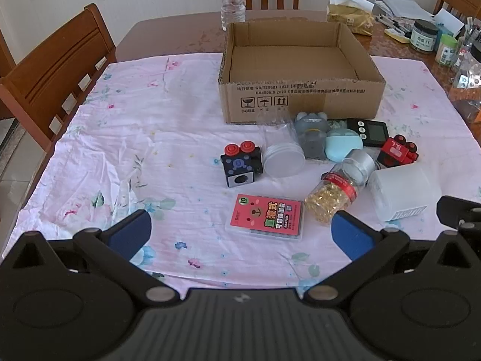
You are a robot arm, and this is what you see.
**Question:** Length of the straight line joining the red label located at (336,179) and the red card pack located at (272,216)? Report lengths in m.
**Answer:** 0.083 meters

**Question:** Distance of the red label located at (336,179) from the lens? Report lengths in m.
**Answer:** 0.291 meters

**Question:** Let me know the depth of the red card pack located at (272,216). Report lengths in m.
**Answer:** 0.309 meters

